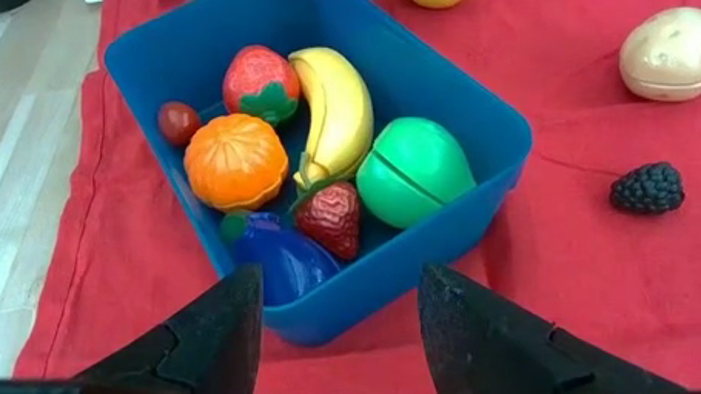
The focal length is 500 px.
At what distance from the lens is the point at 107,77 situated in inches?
13.22

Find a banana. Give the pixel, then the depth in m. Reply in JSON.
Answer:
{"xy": [332, 103], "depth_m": 0.256}

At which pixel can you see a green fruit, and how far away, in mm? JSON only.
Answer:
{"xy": [413, 171], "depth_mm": 211}

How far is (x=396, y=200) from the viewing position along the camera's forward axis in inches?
8.45

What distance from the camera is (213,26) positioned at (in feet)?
0.907

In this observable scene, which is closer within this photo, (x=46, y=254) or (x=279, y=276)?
(x=279, y=276)

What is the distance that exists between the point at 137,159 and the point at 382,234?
15.6 cm

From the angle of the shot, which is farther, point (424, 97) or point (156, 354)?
point (424, 97)

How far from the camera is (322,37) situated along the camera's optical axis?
1.003ft

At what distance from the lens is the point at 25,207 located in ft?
0.915

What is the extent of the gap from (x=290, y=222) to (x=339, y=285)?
85mm

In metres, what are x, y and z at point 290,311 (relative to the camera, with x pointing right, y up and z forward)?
(-0.020, -0.038, 0.165)

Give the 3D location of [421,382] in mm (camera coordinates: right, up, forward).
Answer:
(28, -75, 204)

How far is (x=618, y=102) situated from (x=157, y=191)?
10.00 inches

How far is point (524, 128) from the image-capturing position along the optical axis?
0.631 feet

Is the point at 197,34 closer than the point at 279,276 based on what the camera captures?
No

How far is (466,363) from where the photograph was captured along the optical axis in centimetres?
8.4

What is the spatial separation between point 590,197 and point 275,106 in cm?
16.1

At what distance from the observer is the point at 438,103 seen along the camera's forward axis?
234 mm
